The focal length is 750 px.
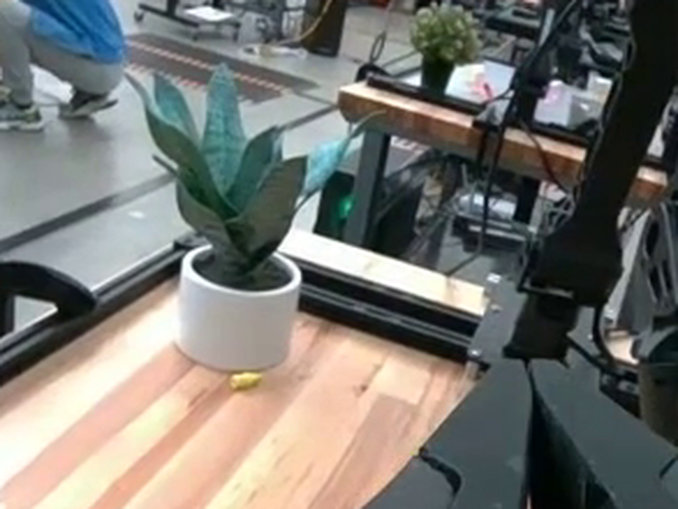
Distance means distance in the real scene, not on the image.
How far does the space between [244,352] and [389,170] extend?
4.810 ft

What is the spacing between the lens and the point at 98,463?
542 mm

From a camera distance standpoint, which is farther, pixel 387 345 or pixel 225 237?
pixel 387 345

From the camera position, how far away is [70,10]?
3595 millimetres

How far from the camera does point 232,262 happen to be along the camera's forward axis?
2.152ft

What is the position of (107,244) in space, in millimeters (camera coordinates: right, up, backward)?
(-792, 35, -2804)

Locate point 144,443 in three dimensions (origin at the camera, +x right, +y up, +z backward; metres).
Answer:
(-0.137, -0.136, -0.568)

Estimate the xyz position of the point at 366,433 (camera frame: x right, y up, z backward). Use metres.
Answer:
(0.024, -0.146, -0.614)

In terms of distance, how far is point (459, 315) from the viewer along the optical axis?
2.589ft

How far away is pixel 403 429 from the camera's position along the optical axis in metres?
0.62

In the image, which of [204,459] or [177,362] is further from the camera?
[177,362]

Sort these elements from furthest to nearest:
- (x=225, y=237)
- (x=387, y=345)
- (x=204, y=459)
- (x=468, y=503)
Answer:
1. (x=387, y=345)
2. (x=225, y=237)
3. (x=204, y=459)
4. (x=468, y=503)

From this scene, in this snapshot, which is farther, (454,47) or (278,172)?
(454,47)

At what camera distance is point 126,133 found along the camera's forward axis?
391.0 centimetres

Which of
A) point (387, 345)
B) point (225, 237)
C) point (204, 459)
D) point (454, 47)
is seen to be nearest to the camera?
point (204, 459)

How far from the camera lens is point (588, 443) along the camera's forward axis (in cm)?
7.4

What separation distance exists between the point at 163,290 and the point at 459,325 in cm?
29.7

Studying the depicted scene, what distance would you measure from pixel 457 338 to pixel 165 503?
338 mm

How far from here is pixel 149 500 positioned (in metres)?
0.52

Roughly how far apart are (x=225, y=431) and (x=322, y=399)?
0.308 ft

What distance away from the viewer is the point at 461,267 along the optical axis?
107.66 inches

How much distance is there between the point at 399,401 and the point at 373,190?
1398 mm

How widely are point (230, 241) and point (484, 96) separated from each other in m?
1.46
